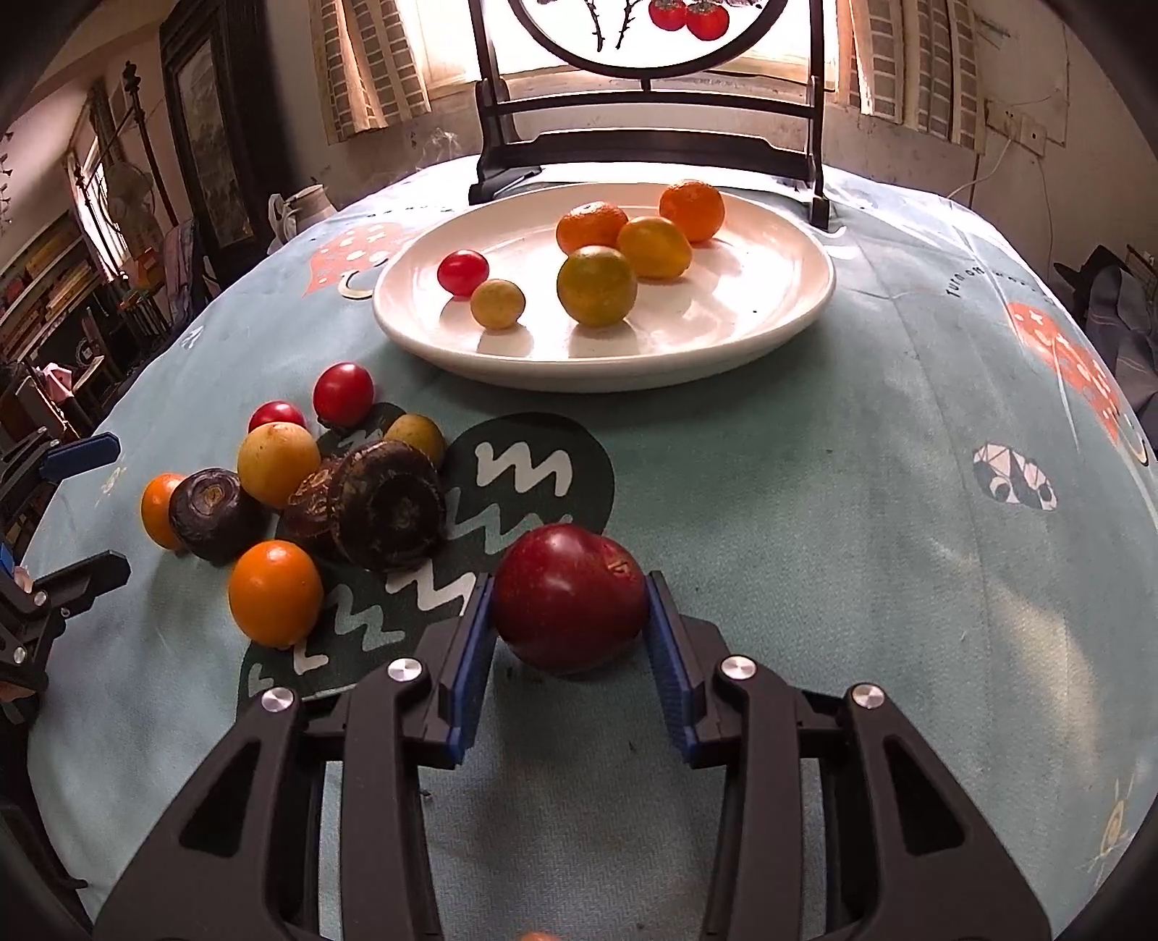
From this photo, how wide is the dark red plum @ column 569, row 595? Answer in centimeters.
~4.0 centimeters
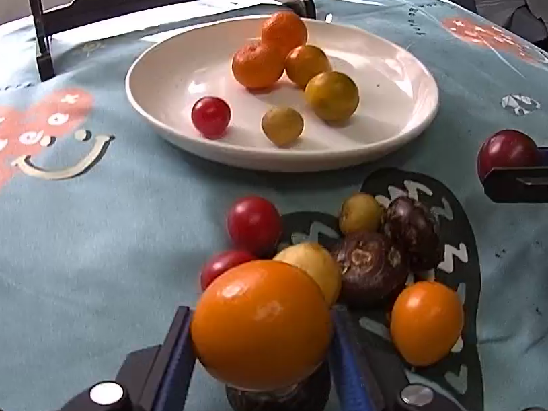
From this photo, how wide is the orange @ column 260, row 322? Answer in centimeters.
~3.7 centimeters
